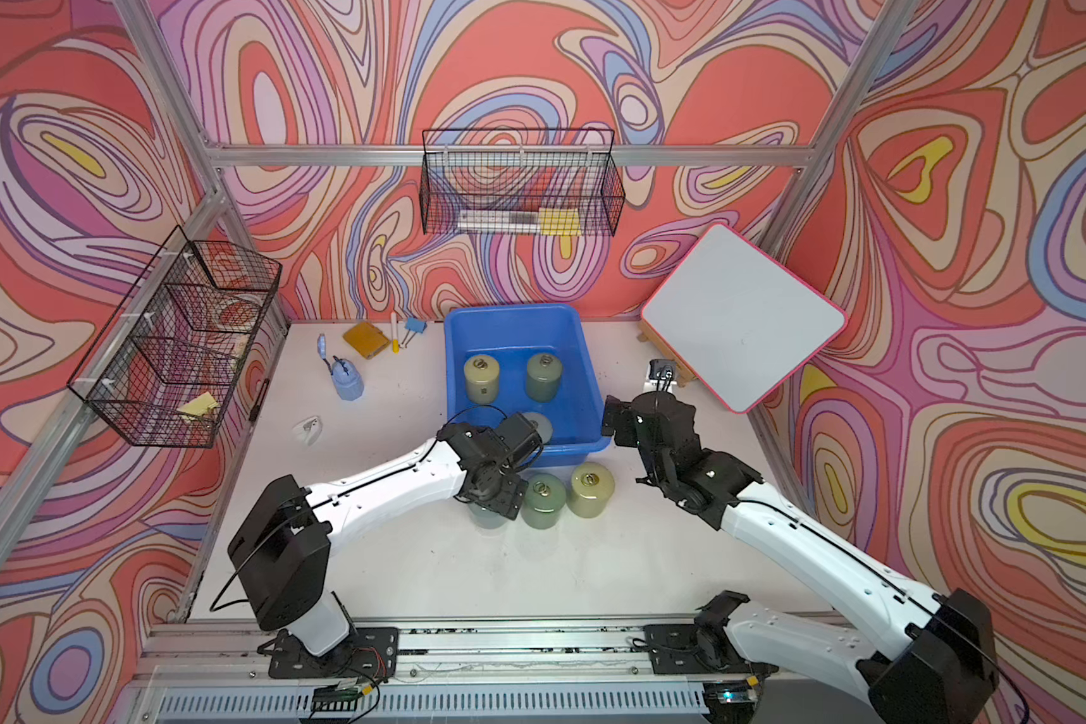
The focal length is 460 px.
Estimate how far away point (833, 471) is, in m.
0.89
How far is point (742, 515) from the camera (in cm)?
51.0
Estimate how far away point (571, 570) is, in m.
0.83
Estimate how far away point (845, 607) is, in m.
0.45
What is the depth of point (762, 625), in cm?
60.0
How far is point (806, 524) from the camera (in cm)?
48.7
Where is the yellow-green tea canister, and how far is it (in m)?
(592, 483), 0.836 m
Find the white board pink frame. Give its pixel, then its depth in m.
(740, 323), 1.143 m
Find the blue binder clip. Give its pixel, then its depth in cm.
(413, 325), 120.7 cm
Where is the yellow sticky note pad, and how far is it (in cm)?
(368, 341), 117.3 cm
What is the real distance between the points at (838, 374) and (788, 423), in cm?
19.0
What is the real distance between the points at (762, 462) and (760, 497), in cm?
53.0
